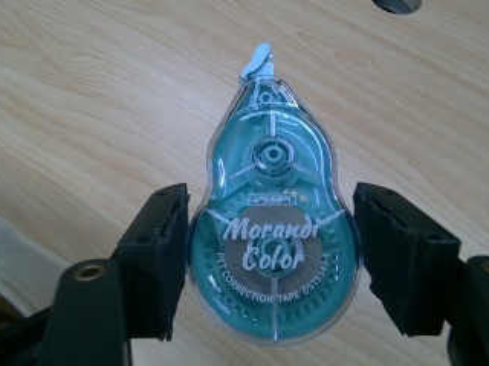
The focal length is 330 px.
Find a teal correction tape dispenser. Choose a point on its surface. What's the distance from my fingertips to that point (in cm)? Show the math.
Where the fingertips would meet: at (268, 202), depth ≈ 11.2 cm
Teal correction tape dispenser: at (275, 243), depth ≈ 8.3 cm
Ahead = object depth - fingertip depth = 8.3 - 11.2 = -2.9 cm
Right of the fingertips ≈ -0.1 cm
Down from the fingertips ≈ 0.9 cm
Straight-line distance = √(ahead² + right² + down²) = √((-2.9)² + (-0.1)² + 0.9²) = 3.0 cm
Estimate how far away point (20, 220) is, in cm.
21.7
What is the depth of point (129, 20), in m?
0.295
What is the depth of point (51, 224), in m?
0.216
